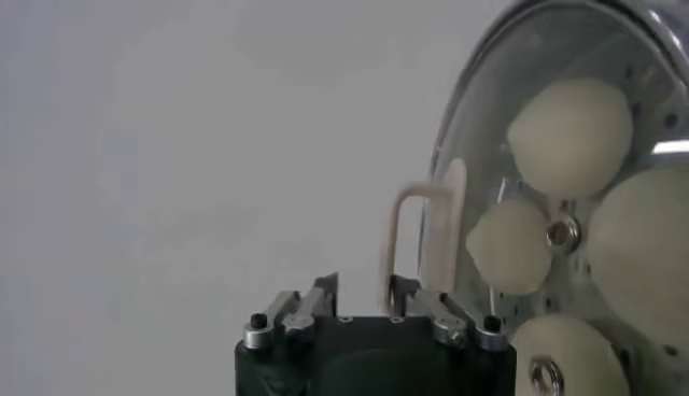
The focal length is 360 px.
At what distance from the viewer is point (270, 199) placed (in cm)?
50.4

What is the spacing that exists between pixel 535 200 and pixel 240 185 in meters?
0.374

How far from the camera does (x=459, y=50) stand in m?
0.492

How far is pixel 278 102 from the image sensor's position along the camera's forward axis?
1.618ft

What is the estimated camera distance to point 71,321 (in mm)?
534

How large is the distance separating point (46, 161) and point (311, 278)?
1.434 ft

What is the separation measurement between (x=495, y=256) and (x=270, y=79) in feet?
1.230

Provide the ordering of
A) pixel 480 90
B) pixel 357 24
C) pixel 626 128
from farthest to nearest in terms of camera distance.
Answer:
1. pixel 357 24
2. pixel 480 90
3. pixel 626 128

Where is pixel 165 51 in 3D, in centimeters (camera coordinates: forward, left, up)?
(50.6, 25.8, 21.9)

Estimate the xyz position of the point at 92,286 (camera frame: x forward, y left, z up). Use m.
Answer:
(0.528, 0.379, -0.124)

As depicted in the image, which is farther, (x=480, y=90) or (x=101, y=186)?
(x=101, y=186)

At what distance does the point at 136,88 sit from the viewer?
0.513 metres

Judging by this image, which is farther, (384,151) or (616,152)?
(384,151)

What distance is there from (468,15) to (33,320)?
792mm

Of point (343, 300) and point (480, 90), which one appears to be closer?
point (480, 90)

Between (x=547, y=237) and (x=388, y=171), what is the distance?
0.882 feet

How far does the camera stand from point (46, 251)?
0.538 metres

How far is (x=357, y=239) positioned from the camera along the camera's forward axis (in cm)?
50.9

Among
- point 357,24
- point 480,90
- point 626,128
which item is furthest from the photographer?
point 357,24

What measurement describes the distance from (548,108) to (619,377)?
0.568 feet

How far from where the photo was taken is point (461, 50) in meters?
0.491

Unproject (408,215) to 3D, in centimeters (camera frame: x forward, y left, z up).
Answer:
(50.5, -9.1, -1.7)

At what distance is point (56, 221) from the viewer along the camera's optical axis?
533 millimetres
